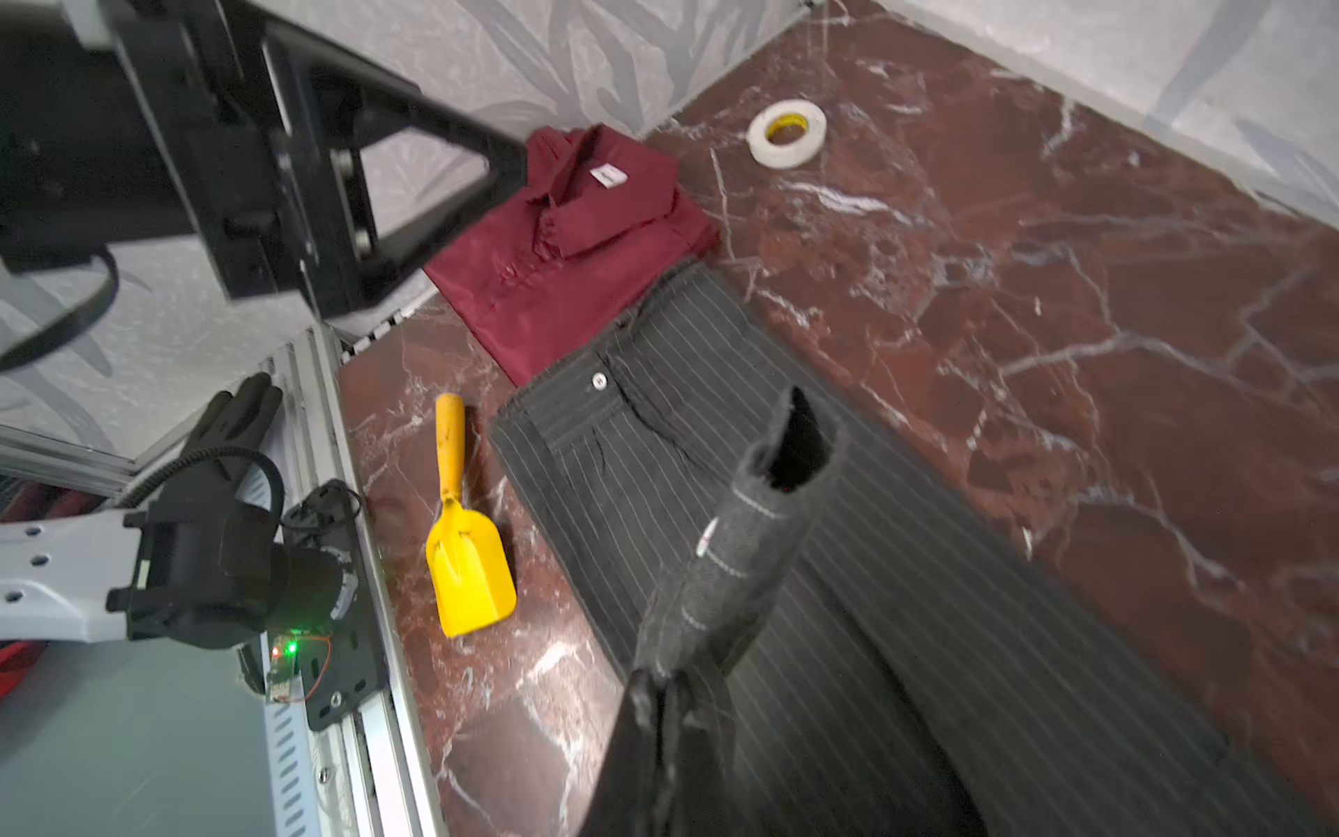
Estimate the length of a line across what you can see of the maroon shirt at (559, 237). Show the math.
Actual span ≈ 25.2 cm
Endpoints: (459, 314), (667, 156)
Apparent span = √((667 − 459)² + (314 − 156)²) = 261 px
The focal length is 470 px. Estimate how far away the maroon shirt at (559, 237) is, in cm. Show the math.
Depth = focal length × actual span ÷ apparent span = 470 × 25.2 ÷ 261 = 45.4 cm
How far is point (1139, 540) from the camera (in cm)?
27.7
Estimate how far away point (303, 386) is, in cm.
54.0
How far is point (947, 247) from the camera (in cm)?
37.8
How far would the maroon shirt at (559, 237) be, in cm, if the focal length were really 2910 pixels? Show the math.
Depth = focal length × actual span ÷ apparent span = 2910 × 25.2 ÷ 261 = 281.0 cm
